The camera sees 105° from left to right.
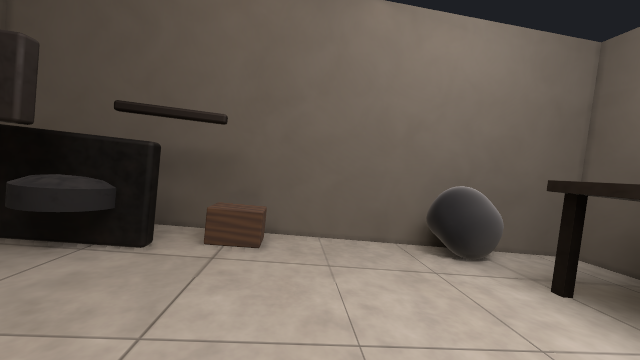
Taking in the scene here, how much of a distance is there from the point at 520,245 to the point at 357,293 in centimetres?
180.2

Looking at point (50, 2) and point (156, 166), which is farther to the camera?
point (50, 2)

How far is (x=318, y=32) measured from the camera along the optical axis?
5.898 ft

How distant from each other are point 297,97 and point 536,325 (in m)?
1.740

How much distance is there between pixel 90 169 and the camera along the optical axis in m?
1.220

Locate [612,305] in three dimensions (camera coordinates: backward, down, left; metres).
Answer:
(-1.214, 0.611, -1.425)

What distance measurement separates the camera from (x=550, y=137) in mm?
2037

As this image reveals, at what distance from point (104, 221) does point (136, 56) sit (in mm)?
1137

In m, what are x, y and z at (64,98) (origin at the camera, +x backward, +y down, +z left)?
(-1.640, -0.536, 1.682)

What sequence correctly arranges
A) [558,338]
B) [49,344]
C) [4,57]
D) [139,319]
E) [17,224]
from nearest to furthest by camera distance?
[49,344] → [139,319] → [558,338] → [4,57] → [17,224]

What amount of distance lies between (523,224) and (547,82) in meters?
1.165

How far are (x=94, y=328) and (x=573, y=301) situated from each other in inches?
75.95

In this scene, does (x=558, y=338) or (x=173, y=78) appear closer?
(x=558, y=338)

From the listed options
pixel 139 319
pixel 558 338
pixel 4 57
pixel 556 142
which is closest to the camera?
pixel 139 319

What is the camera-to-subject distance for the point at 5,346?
588 mm

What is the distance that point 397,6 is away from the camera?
1851 mm

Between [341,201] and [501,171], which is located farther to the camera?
[501,171]

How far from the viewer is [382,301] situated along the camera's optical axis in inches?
39.46

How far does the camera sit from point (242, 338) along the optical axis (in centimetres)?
70.3

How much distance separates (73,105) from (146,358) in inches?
72.84

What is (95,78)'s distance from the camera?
165.4 centimetres

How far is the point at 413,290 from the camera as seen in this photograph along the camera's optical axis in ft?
3.725

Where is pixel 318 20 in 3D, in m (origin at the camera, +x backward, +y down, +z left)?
(-1.794, -1.148, 0.011)
